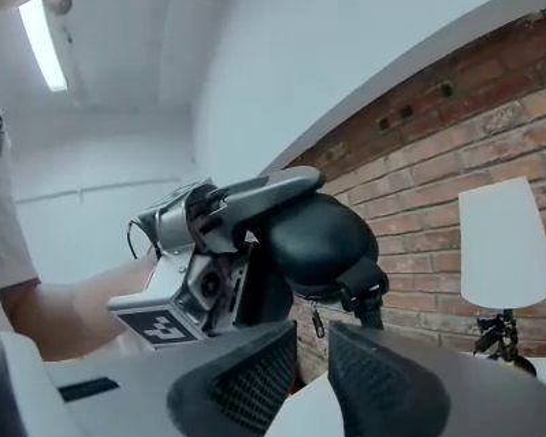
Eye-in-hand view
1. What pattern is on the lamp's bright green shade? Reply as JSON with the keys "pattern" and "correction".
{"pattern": null, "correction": "The lampshade is plain white, not bright green."}
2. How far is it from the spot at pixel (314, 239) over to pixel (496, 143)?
That's roughly 46.8 centimetres.
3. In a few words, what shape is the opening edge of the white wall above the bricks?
A curved arch
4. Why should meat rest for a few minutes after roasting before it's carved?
Resting helps the meat hold on to its juices, so it stays moist when carved.
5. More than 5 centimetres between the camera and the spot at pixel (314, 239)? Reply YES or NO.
YES
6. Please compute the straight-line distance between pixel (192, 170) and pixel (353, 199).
The distance is about 243.0 centimetres.
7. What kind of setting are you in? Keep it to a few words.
Indoors, a room with a brick wall
